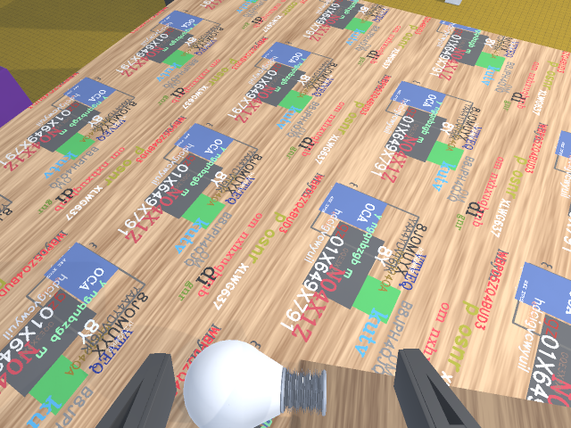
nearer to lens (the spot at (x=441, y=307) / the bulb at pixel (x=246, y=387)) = bulb at pixel (x=246, y=387)
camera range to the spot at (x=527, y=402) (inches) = 10
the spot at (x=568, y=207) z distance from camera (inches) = 13
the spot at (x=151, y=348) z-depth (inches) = 11
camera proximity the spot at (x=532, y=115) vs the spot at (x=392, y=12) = spot at (x=532, y=115)
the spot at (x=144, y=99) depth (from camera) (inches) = 17
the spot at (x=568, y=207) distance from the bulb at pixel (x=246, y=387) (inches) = 12
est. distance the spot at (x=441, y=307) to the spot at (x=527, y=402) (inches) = 3
